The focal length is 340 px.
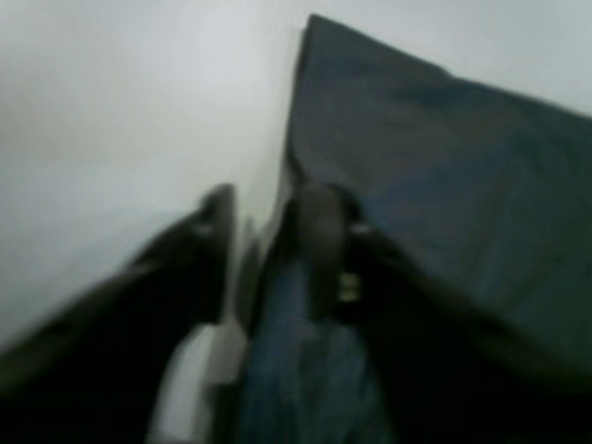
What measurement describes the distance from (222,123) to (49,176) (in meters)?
0.069

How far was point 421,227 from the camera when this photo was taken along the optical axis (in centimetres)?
15.3

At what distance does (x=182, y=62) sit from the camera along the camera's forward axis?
0.133m

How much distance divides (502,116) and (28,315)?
228 mm

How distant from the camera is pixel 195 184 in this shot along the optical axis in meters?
0.137

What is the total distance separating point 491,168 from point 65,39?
0.630 feet

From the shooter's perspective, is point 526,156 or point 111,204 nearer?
point 111,204

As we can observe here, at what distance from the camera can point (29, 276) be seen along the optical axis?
11.9 centimetres

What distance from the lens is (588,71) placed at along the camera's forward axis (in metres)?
0.204

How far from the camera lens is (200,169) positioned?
0.138 metres

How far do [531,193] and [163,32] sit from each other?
0.623 feet

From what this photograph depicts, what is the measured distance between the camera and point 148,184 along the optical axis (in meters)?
0.132

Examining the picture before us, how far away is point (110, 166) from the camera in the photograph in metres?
0.127

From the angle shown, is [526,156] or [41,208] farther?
[526,156]

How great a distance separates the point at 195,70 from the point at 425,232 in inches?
4.75

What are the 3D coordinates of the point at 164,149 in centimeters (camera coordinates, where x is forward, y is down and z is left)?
(13.3, -2.9, 5.3)

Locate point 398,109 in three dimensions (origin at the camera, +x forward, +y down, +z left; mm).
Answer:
(154, -51, -45)

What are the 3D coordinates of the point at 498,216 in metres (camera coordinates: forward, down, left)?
(0.171, -0.003, -0.099)

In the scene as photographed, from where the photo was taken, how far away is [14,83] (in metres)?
0.115

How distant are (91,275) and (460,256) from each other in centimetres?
16.0

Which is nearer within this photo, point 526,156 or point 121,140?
point 121,140
